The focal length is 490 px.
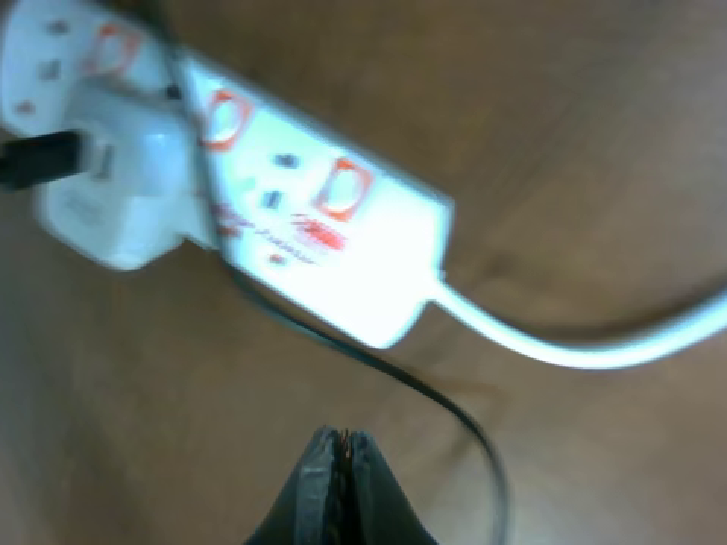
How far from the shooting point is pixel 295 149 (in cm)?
19.2

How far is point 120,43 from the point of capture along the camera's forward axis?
0.19 m

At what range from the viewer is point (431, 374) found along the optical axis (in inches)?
9.58

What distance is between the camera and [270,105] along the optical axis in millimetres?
191

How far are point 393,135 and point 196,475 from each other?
259 millimetres

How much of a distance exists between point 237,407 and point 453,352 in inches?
5.33

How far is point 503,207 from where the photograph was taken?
0.669 feet

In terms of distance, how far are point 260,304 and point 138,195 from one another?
0.310 ft

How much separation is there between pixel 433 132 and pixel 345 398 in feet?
0.47

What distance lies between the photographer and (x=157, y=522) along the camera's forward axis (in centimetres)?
35.8

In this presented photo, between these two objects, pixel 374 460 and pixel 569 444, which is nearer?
pixel 374 460

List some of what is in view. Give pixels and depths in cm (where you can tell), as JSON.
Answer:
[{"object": "elongated white plastic socket strip", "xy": [308, 214], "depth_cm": 20.0}, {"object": "small white adapter", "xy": [117, 189], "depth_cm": 17.6}, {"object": "thick white cord", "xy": [629, 352]}]

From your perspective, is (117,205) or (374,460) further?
(117,205)

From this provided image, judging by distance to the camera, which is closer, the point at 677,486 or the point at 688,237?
the point at 688,237

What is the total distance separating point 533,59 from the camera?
0.18m

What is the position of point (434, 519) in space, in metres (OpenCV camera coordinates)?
(0.040, 0.140, 0.279)

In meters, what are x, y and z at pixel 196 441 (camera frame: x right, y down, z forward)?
(-0.107, 0.108, 0.311)

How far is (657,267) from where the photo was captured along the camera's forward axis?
196 mm
